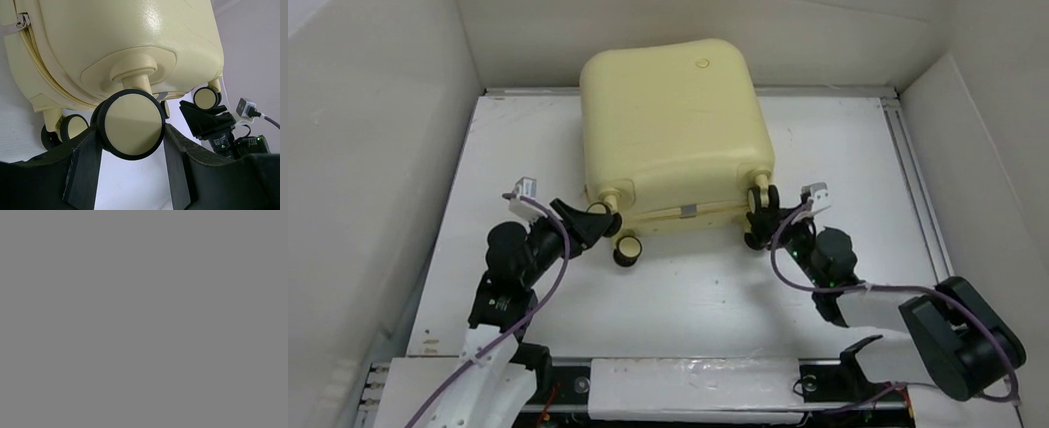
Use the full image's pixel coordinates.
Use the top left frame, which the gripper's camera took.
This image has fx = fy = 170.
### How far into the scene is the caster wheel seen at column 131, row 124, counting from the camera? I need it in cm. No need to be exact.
about 13 centimeters

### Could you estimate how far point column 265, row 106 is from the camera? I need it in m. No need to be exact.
about 0.73 meters

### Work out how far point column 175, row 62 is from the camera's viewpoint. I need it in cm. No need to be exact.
about 18 centimeters

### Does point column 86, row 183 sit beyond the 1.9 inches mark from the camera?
yes

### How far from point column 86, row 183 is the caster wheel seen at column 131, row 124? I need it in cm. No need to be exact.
about 5 centimeters

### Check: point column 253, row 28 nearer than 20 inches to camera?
no

